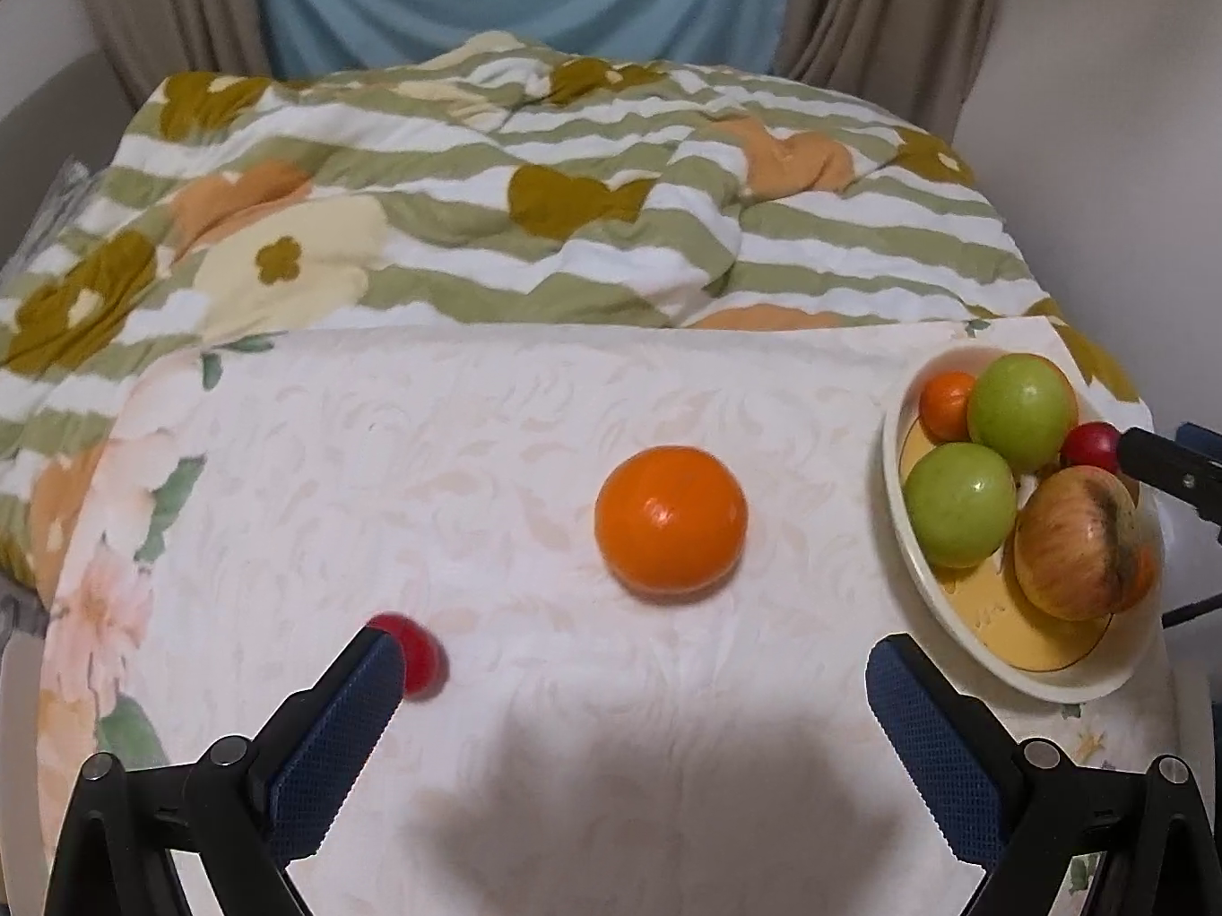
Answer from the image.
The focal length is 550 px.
If the camera image were flipped horizontally, on which side of the mandarin located at (669, 516) would the green apple located at (957, 492) appear, left or right?
1. left
2. right

1

Approaching the mandarin located at (669, 516) to sweep it apart from the green apple located at (957, 492): come at it from the right or left, in camera terms?
1. left
2. right

2

